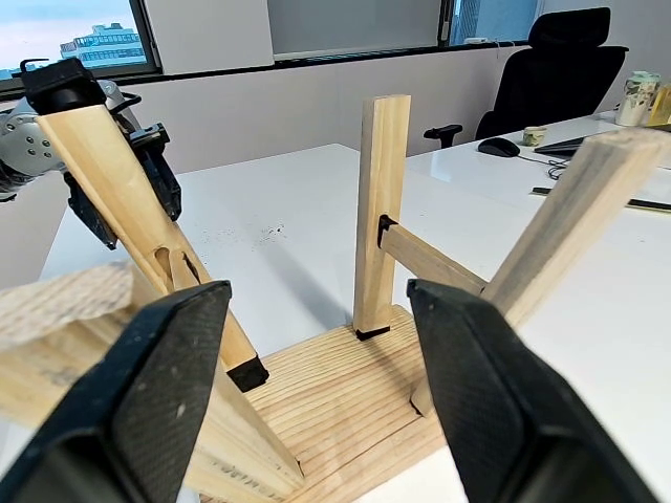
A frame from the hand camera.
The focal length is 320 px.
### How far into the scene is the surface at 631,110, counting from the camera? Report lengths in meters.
0.905 meters

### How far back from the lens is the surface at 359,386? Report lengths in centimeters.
27.0 centimeters

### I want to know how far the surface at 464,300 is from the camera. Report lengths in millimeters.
76 millimeters

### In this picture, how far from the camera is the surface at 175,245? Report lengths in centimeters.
23.6 centimeters

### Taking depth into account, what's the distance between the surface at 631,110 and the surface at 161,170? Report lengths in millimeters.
1260 millimeters

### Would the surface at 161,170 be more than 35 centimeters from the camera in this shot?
no

